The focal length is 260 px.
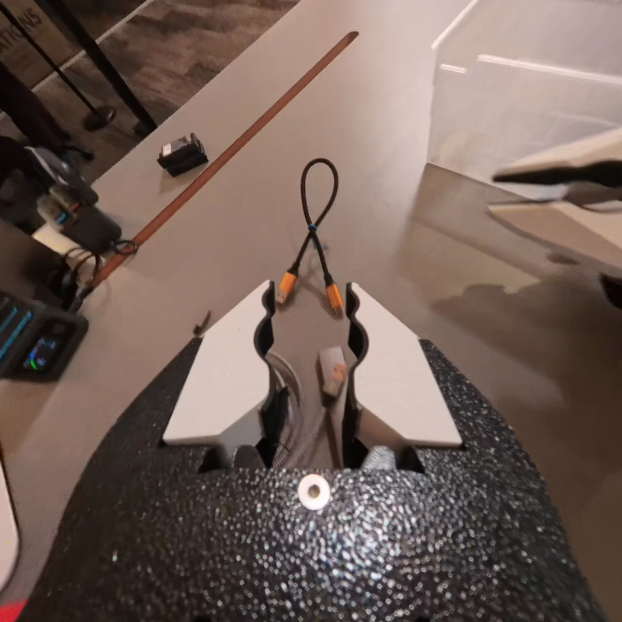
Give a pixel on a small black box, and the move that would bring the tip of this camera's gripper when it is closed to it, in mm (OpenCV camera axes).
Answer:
(181,155), offset (-172, -192, 194)

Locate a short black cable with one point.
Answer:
(319, 188)

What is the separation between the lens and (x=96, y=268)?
1.054 ft

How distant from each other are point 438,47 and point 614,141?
0.160 meters

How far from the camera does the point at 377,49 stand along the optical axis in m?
0.377

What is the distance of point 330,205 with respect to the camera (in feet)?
0.857

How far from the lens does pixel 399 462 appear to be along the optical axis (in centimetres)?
6.6

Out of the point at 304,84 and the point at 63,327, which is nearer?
the point at 63,327

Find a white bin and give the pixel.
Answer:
[525, 94]

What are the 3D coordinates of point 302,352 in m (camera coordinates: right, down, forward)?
(-0.008, 0.037, 0.236)

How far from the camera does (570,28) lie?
26.9cm

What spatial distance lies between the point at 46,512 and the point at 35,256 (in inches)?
11.83

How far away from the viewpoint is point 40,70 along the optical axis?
2348 millimetres

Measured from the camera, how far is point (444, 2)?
385 millimetres

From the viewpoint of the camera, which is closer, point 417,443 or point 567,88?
point 417,443

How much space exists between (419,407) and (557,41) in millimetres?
446

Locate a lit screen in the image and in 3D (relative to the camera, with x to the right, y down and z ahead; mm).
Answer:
(37, 350), at (-266, 38, 253)

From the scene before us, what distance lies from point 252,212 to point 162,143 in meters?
0.228

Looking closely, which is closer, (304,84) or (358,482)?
(358,482)

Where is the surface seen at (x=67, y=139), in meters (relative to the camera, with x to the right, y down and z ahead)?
(-1.759, -1.241, 1.888)

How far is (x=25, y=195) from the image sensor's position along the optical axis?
5.516 ft
